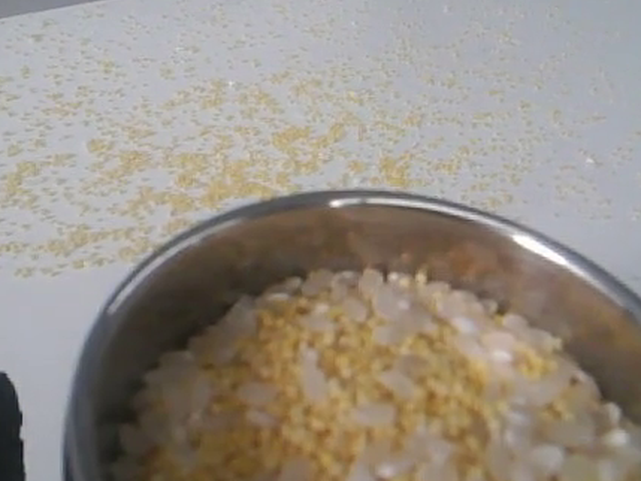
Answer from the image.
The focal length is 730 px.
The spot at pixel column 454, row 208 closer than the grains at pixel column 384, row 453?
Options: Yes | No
No
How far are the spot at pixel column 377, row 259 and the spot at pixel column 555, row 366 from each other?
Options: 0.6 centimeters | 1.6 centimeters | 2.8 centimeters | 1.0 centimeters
2.8 centimeters
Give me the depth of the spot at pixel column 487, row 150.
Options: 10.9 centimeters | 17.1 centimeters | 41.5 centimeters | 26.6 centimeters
26.6 centimeters
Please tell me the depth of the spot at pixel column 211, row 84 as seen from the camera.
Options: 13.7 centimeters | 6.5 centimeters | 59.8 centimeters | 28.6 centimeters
28.6 centimeters
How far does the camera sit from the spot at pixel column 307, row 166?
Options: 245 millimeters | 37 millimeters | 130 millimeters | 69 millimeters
245 millimeters
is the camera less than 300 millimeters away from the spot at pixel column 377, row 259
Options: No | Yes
Yes
